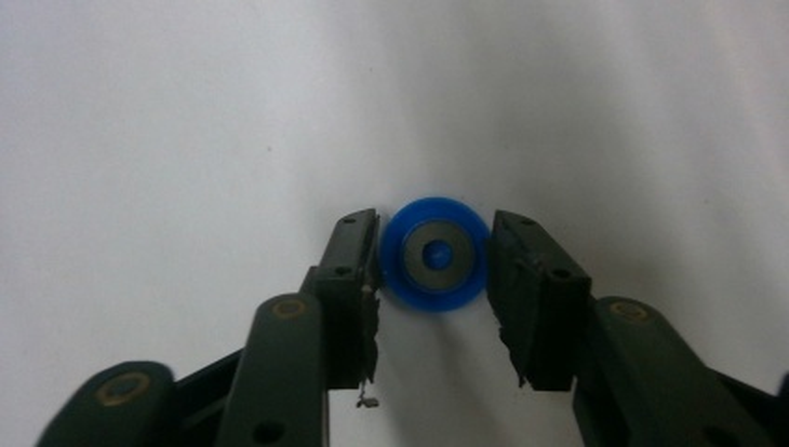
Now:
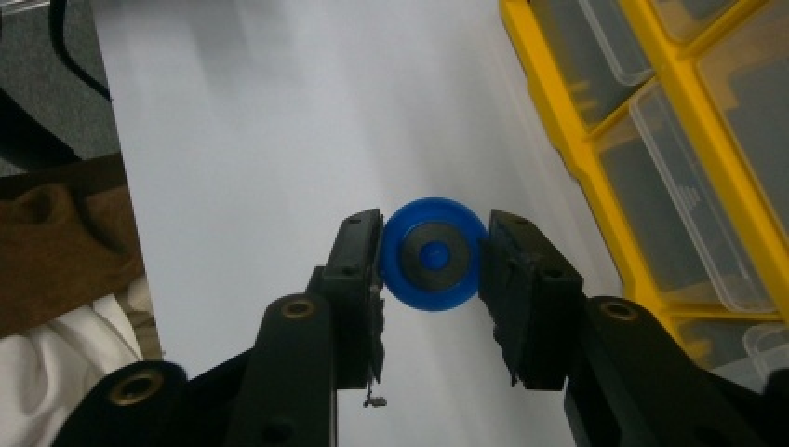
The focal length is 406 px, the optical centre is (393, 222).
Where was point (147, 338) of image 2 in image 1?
out of view
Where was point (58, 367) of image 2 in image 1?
out of view
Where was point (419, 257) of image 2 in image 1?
moved
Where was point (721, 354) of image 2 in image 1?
out of view
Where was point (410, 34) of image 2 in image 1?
out of view
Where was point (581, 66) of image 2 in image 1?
out of view
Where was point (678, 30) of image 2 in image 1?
out of view
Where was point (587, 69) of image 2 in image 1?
out of view
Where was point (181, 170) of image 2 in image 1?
out of view
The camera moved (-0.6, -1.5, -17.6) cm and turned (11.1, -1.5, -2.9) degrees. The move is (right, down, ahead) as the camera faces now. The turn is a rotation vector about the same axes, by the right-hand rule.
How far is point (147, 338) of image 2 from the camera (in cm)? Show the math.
Match in image 1: out of view, so can't triangulate
Depth ≈ 35.5 cm
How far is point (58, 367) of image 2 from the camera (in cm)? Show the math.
Match in image 1: out of view, so can't triangulate
Depth ≈ 31.2 cm
